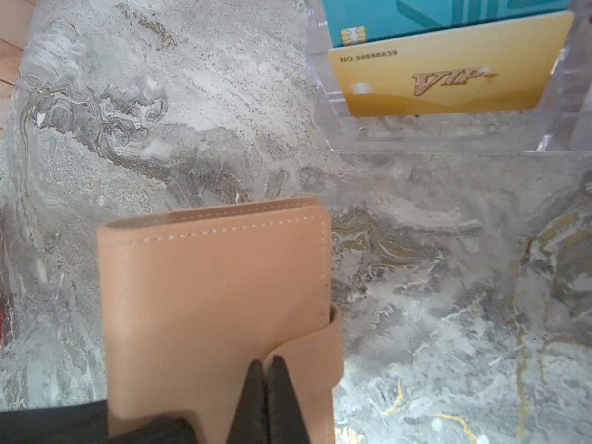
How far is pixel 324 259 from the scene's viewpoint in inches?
4.18

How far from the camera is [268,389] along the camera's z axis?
84 millimetres

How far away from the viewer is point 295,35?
217 millimetres

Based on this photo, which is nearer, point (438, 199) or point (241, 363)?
point (241, 363)

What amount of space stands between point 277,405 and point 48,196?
0.380 m

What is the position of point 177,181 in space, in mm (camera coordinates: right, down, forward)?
(-98, -31, 251)

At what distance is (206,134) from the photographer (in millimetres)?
242

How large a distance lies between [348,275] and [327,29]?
0.125 meters

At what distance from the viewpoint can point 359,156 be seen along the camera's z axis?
7.52 inches

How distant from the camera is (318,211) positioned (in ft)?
0.336

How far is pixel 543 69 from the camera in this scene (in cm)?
13.3

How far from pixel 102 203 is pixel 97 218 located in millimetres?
14

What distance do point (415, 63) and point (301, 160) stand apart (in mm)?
86

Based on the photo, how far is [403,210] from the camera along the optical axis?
17.9cm

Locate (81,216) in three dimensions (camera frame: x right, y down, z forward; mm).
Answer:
(-216, -6, 301)

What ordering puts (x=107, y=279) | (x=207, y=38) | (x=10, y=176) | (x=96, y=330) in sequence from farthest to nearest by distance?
(x=10, y=176) → (x=96, y=330) → (x=207, y=38) → (x=107, y=279)

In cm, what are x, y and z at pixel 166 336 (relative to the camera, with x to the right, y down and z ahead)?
(-3.7, 3.0, 8.9)

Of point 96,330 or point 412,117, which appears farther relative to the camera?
point 96,330

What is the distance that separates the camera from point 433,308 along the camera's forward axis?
16.9 cm

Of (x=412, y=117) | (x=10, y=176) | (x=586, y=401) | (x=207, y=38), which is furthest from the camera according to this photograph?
(x=10, y=176)

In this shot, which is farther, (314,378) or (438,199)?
(438,199)

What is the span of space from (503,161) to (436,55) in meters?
0.061
